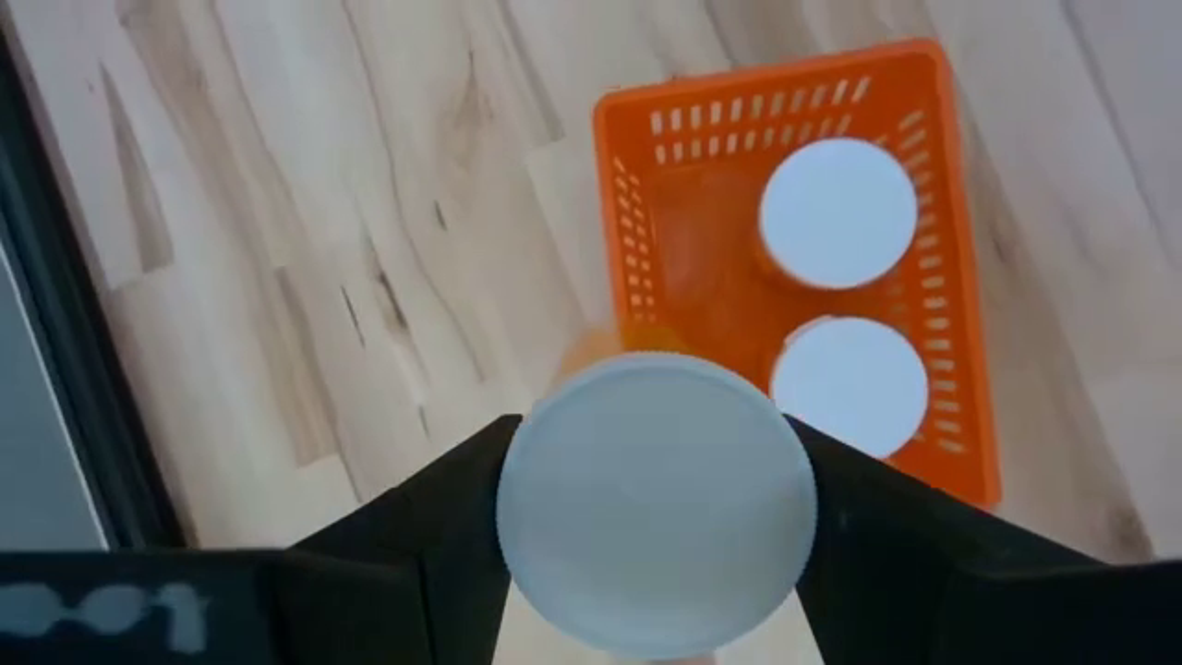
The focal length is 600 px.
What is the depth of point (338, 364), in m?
0.277
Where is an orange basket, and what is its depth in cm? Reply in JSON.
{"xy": [695, 135], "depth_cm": 22.3}
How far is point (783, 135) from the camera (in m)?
0.230
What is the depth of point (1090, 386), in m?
0.230
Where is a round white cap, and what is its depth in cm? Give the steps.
Location: (846, 375)
Endpoints: (787, 345), (924, 413)
Size in the image = √((924 - 787)² + (413 - 345)²) = 153 px
Actual size ≈ 4.4 cm
Depth = focal length × actual size / size in the image = 600 × 4.4 / 153 = 17.3 cm
